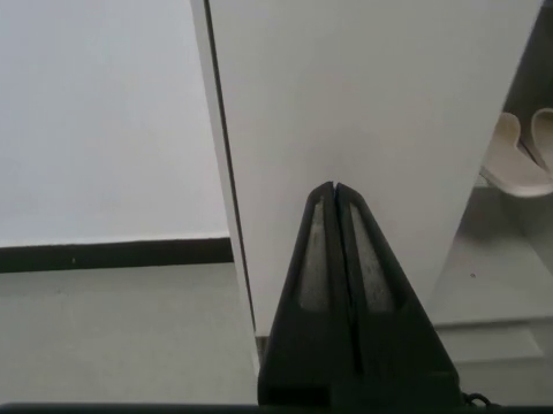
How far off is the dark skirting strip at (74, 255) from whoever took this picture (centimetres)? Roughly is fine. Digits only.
82
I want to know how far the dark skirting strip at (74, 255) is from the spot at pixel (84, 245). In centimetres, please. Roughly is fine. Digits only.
4
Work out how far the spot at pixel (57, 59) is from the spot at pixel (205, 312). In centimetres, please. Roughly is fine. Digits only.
49
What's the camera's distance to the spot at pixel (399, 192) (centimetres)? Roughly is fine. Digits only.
38
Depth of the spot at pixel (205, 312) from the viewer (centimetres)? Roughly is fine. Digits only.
76
